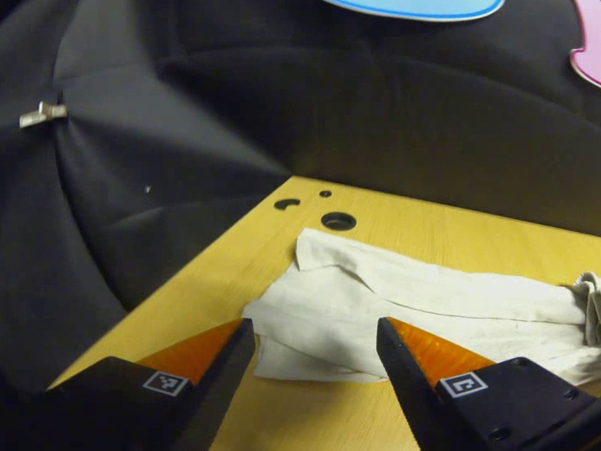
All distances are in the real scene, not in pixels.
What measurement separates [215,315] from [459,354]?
0.224 m

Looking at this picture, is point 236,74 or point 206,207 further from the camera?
point 206,207

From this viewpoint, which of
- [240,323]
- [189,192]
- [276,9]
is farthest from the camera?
[189,192]

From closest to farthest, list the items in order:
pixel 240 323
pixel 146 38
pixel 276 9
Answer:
1. pixel 240 323
2. pixel 276 9
3. pixel 146 38

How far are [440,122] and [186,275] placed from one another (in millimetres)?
420

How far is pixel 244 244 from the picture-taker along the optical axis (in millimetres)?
355

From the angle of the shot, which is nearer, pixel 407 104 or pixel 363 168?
pixel 407 104

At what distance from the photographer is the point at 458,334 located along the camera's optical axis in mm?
197

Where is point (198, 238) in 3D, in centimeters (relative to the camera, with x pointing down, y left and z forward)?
(3.7, 24.1, 58.2)

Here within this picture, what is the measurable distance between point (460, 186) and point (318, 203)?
0.260 m

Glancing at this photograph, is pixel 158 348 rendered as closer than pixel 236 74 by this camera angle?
Yes

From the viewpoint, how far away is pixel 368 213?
0.429 m

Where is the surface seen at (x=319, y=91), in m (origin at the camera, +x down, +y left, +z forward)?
(-0.228, -0.026, 0.346)

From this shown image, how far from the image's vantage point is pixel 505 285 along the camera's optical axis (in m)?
0.240

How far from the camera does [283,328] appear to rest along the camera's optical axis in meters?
0.217

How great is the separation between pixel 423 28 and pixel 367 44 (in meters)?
0.083

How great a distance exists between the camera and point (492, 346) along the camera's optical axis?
0.558ft

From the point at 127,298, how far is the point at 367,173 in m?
0.664

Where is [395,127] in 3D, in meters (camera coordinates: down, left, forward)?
(-0.169, -0.145, 0.355)

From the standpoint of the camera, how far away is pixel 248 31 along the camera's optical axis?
0.283 m

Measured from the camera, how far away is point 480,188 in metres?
0.376

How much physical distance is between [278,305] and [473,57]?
0.410 meters

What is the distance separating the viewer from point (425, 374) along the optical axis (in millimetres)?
81
